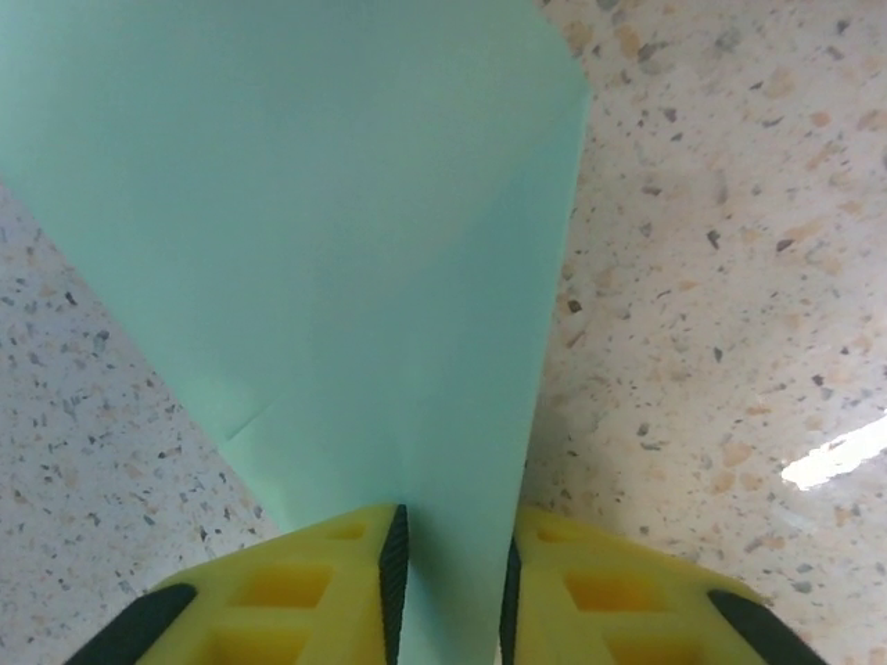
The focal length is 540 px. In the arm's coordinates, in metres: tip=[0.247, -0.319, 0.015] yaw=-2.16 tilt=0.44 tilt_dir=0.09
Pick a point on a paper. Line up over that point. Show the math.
Paper: at (319, 250)
Where the gripper would land: (453, 525)
Offset right in the image: about -0.026 m
Offset up in the image: about 0.048 m
Image right, in the arm's axes = (cos(yaw), sin(yaw)) = (cos(-2.16), sin(-2.16)) = (-0.556, -0.831)
Image up, in the arm's axes = (-sin(yaw), cos(yaw)) = (0.831, -0.556)
Move = offset right * image right + offset up * image up = -0.026 * (-0.556, -0.831) + 0.048 * (0.831, -0.556) = (0.054, -0.005) m
Target = tip + move = (0.247, -0.319) + (0.054, -0.005) = (0.301, -0.324) m
Distance to move = sqrt(0.054^2 + (-0.005)^2) = 0.054 m
Already lined up (within 0.02 m)? 0.054 >= 0.02, so no
